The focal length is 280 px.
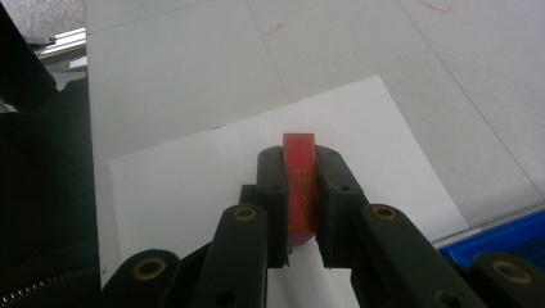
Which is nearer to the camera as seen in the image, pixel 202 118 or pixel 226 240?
pixel 226 240

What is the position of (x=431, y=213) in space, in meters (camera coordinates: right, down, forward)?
(0.071, 0.027, 0.125)

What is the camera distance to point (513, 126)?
0.462 ft

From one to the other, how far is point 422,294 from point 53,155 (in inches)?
8.77

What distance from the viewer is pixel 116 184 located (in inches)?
5.35

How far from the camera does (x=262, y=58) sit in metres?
0.17

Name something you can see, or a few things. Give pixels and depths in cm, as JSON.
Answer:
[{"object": "paper", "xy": [193, 179], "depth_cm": 13.5}, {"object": "red block", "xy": [300, 184], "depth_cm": 9.1}]

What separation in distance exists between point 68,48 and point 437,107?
1199 mm

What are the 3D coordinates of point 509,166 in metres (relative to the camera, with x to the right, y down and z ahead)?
(0.114, 0.006, 0.132)

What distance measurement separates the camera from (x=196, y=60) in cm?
16.6

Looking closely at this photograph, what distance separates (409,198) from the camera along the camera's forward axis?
0.13 meters

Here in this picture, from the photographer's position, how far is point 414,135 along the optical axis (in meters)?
0.14

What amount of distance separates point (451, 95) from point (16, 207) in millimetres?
231

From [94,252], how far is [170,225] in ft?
0.13

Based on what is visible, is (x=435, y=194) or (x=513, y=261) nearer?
(x=513, y=261)

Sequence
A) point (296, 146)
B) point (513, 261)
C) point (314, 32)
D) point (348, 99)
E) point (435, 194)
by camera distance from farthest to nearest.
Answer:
point (314, 32), point (348, 99), point (435, 194), point (296, 146), point (513, 261)

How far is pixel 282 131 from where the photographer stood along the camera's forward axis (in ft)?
0.47

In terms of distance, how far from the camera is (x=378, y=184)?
13.1 centimetres
